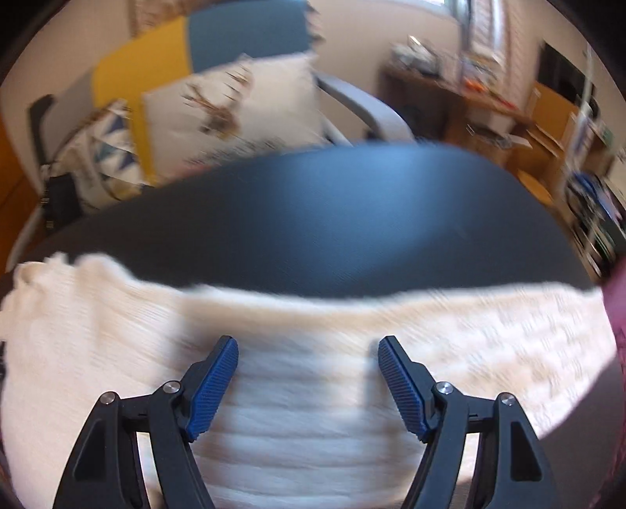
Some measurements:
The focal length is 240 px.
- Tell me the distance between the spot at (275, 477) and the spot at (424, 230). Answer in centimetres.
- Measured point to point, the spot at (275, 477) and the spot at (424, 230) are 19.1 cm apart.
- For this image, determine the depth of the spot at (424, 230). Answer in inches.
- The spot at (424, 230) lies at roughly 6.7 in from the camera.
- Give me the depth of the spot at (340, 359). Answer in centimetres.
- The spot at (340, 359) is at a depth of 12.1 cm.
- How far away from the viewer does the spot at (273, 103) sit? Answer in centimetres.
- The spot at (273, 103) appears at a camera distance of 51.6 cm.
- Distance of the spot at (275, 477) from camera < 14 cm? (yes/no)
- yes
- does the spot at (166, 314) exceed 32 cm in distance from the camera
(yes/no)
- no
